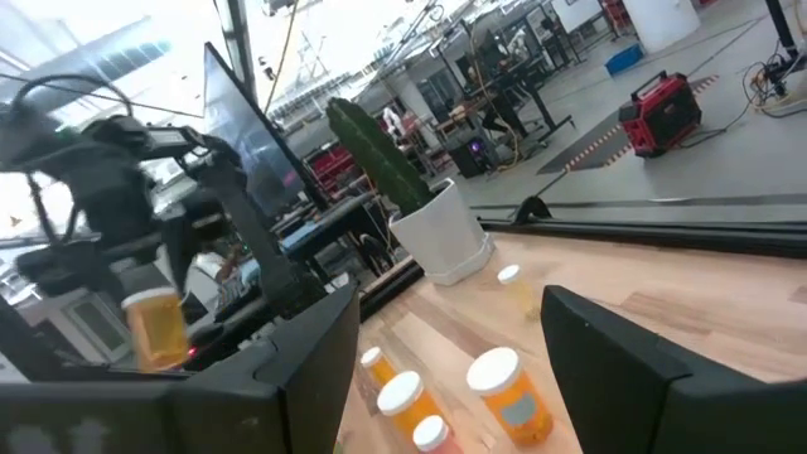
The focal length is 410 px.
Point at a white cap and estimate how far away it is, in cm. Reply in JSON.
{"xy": [494, 371], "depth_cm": 31.5}
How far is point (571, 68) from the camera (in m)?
5.471
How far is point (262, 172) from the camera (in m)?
1.359
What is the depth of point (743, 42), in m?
3.825
